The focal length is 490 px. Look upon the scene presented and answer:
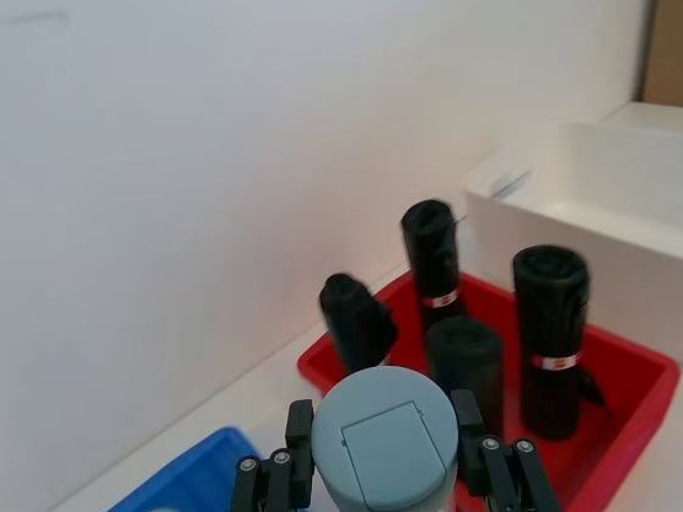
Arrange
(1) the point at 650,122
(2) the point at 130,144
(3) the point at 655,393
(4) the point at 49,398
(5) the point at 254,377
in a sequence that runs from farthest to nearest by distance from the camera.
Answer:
(1) the point at 650,122
(5) the point at 254,377
(4) the point at 49,398
(2) the point at 130,144
(3) the point at 655,393

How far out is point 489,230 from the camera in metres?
0.489

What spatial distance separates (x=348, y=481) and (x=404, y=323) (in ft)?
1.057

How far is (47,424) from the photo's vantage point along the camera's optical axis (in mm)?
399

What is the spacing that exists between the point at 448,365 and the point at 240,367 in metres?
0.301

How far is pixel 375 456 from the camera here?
0.536 ft

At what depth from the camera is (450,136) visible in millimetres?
582

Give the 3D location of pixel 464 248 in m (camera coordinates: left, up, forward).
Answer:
(-0.153, 0.009, 0.594)

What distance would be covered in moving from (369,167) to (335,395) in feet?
1.222

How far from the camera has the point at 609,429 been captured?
1.186ft

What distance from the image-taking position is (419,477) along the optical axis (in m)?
0.157

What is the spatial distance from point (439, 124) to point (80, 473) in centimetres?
50.4

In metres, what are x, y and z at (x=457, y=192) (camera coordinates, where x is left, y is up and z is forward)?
(-0.152, 0.083, 0.627)

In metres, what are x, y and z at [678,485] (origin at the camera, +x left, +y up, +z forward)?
(-0.235, -0.160, 0.324)

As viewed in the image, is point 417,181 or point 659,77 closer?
point 417,181

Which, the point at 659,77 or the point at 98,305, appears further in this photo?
the point at 659,77

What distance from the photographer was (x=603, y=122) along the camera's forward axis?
2.573 ft

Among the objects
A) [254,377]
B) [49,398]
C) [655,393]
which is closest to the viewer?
[655,393]

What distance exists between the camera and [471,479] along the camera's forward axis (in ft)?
0.505

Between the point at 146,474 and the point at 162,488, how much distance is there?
119mm

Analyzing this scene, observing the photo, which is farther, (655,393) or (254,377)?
(254,377)

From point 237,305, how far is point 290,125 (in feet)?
0.583

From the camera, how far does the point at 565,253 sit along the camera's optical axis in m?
0.302
